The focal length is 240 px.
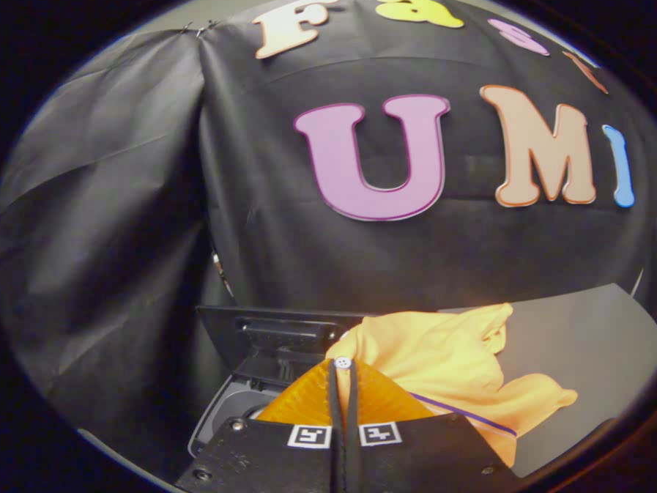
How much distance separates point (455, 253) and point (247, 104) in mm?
607

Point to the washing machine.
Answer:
[222,417]

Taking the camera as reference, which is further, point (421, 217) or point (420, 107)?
point (421, 217)

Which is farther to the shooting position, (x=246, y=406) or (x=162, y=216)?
(x=162, y=216)

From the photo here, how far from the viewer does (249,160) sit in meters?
0.49

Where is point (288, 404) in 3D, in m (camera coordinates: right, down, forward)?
(-0.019, 0.079, 0.083)

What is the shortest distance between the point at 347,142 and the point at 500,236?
0.39 m

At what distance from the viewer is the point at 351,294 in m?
0.57

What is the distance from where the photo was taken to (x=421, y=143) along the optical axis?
38.5 cm

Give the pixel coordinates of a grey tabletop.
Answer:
[593, 341]

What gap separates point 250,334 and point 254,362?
110 mm

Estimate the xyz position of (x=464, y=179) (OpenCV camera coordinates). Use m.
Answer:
(0.255, -0.152, 0.392)

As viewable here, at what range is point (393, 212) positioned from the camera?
0.47 meters

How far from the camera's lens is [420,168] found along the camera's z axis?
409 millimetres

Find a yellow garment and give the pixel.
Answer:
(450, 355)

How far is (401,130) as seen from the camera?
0.39m

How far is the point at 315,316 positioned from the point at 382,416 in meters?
0.25

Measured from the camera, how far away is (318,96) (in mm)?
404

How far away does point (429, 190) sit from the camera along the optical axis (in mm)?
424
